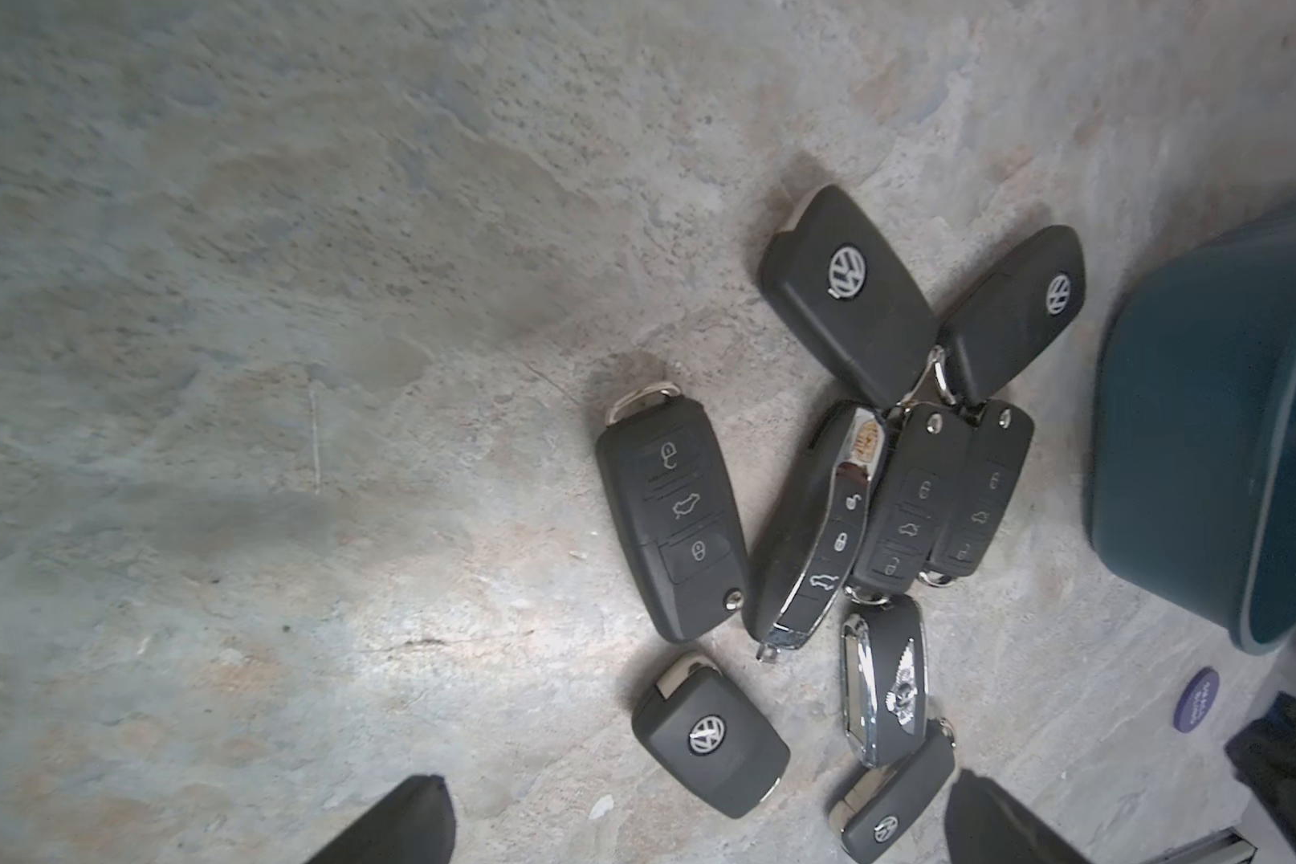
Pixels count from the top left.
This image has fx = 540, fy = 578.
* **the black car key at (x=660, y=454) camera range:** 13.8 centimetres.
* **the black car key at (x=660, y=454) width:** 3.3 centimetres.
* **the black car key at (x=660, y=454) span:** 6.7 centimetres.
